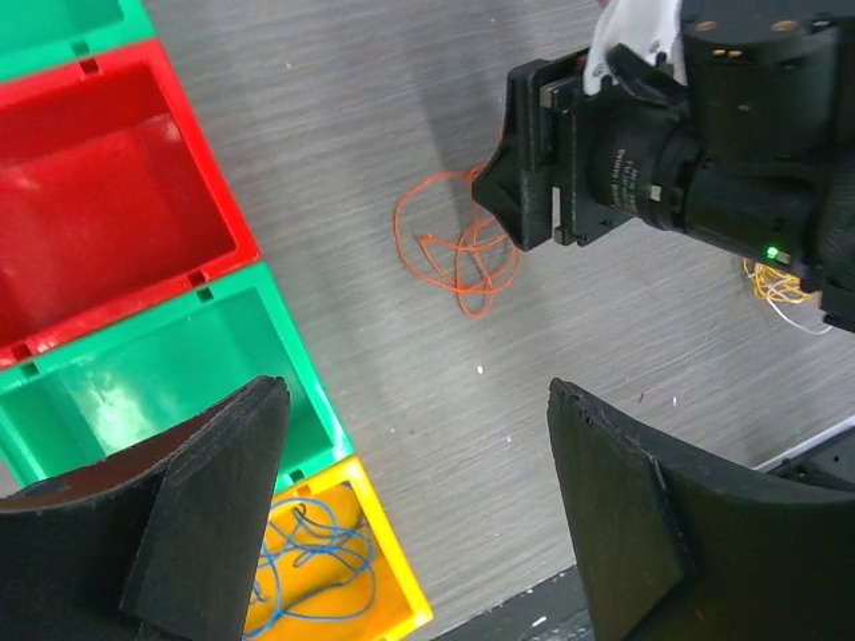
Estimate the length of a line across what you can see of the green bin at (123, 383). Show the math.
True size ≈ 17.4 cm
Edges: (20, 482), (309, 359)
Size in pixels = √((309 - 20)² + (482 - 359)²) = 314 px
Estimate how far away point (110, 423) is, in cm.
33.4
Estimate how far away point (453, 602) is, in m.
0.413
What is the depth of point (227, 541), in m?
0.102
